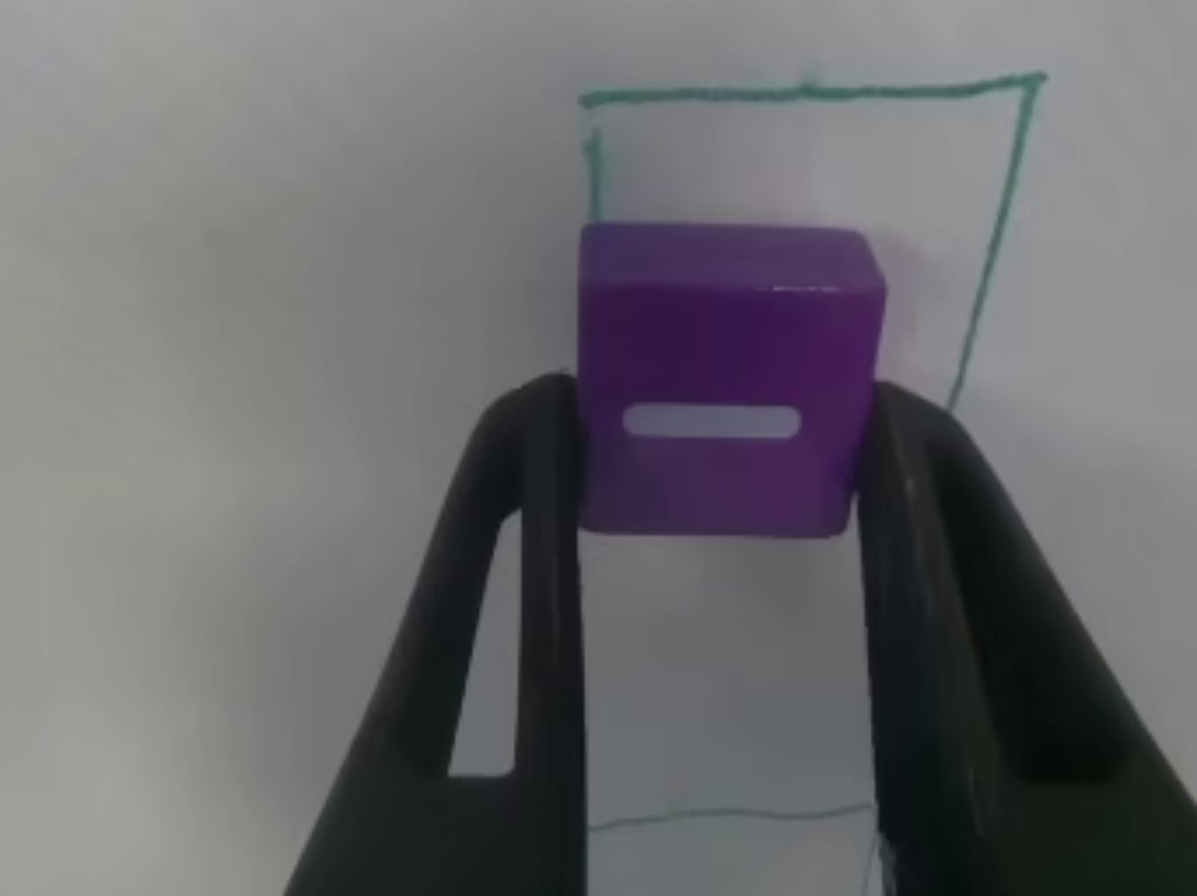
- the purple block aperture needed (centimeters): 3
